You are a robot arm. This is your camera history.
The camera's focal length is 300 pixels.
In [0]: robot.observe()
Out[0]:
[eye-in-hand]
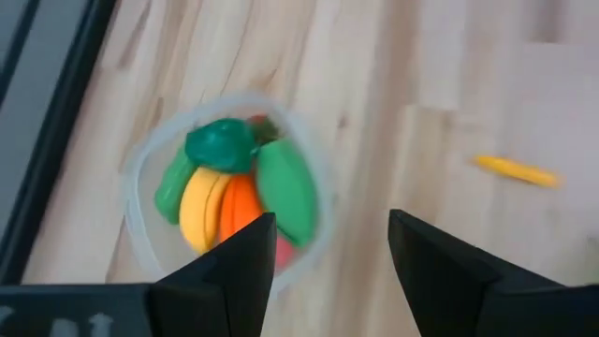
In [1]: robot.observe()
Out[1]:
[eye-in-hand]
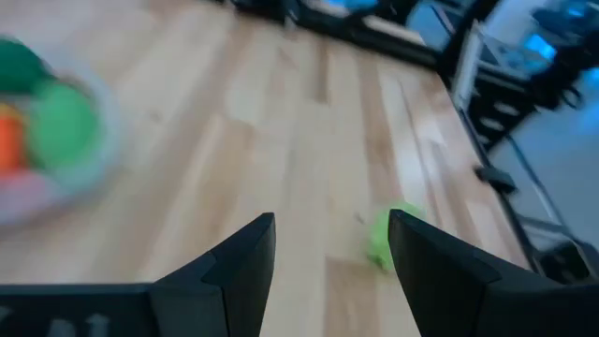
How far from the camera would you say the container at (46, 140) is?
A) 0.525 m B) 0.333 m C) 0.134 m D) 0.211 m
D
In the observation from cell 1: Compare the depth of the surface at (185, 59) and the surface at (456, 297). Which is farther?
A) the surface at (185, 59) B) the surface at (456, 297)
A
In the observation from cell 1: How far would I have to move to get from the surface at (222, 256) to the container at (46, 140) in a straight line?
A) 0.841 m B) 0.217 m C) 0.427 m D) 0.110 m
B
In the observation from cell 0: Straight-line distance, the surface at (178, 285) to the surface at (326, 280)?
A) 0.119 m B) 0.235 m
B
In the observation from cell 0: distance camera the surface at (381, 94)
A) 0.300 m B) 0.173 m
A
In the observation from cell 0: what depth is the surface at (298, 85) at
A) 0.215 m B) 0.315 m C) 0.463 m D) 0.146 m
B
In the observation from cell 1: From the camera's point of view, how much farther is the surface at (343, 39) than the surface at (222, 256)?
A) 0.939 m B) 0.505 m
B
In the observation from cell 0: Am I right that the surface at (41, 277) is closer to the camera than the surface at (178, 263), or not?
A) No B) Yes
A
